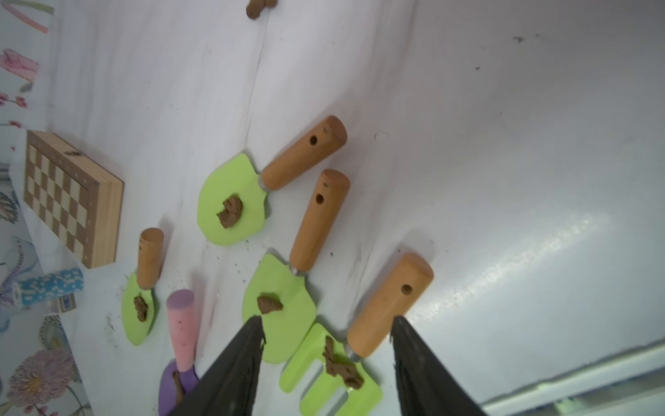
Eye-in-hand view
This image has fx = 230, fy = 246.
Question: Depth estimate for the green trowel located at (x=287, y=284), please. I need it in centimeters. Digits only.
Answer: 21

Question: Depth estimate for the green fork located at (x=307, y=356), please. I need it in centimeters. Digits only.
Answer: 21

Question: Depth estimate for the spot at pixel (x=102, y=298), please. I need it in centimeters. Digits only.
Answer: 36

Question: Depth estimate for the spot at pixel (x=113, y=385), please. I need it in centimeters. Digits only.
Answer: 36

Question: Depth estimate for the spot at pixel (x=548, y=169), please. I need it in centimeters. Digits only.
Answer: 14

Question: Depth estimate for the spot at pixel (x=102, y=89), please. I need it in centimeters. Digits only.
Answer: 33

